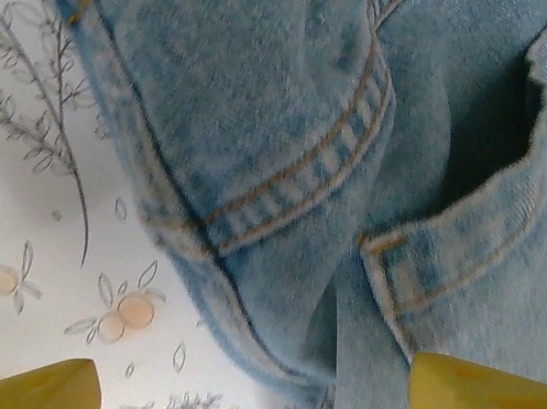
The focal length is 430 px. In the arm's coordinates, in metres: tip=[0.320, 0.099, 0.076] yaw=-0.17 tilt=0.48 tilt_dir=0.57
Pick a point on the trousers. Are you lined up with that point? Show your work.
Trousers: pixel (353, 134)
Where the gripper would land: (185, 296)
Gap right in the picture ~ 0.042 m
Gap up in the picture ~ 0.054 m
Picture right, in the arm's axes = (cos(yaw), sin(yaw)) = (cos(-0.17), sin(-0.17)) = (0.986, -0.169)
Picture up, in the arm's axes = (-sin(yaw), cos(yaw)) = (0.169, 0.986)
Move = gap right * picture right + gap up * picture up = 0.042 * (0.986, -0.169) + 0.054 * (0.169, 0.986) = (0.051, 0.046) m
Target = tip + move = (0.320, 0.099) + (0.051, 0.046) = (0.371, 0.145) m
Distance to move = sqrt(0.051**2 + 0.046**2) = 0.069 m
Lined up (within 0.02 m)? 0.069 >= 0.02, so no
